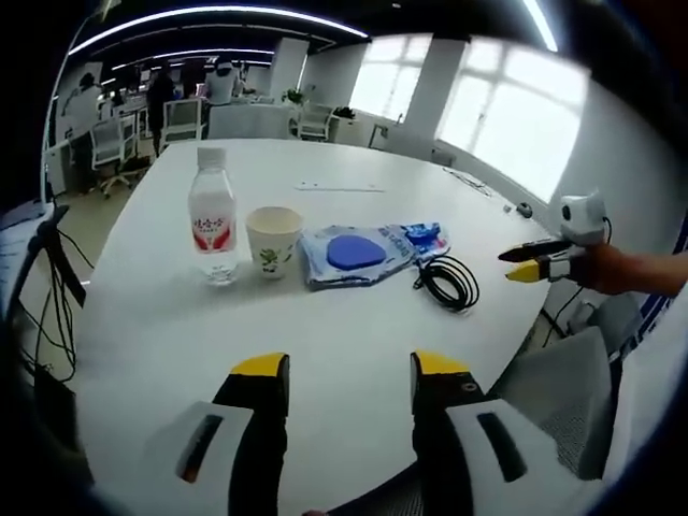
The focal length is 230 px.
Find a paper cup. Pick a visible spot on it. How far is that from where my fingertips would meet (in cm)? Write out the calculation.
Where the fingertips would meet: pixel (346, 344), depth ≈ 12.4 cm
Paper cup: pixel (271, 223), depth ≈ 28.0 cm
Forward = object depth - fingertip depth = 28.0 - 12.4 = 15.6 cm
Right of the fingertips ≈ -10.0 cm
Down from the fingertips ≈ -9.4 cm
Total distance = √(forward² + right² + down²) = √(15.6² + (-10.0)² + (-9.4)²) = 20.8 cm
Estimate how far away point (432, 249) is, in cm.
46.7
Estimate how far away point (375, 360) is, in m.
0.24
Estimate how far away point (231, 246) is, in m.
0.24
